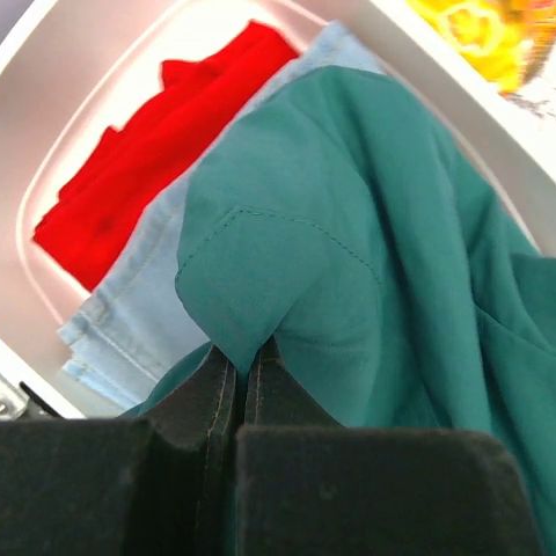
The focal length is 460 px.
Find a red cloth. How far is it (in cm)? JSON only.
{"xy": [85, 232], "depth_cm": 28.6}
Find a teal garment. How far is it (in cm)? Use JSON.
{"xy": [344, 234], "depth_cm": 14.6}
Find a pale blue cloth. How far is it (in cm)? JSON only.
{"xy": [131, 330], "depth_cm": 25.6}
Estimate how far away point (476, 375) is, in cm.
16.8
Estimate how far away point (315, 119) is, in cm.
17.4
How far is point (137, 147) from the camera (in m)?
0.27
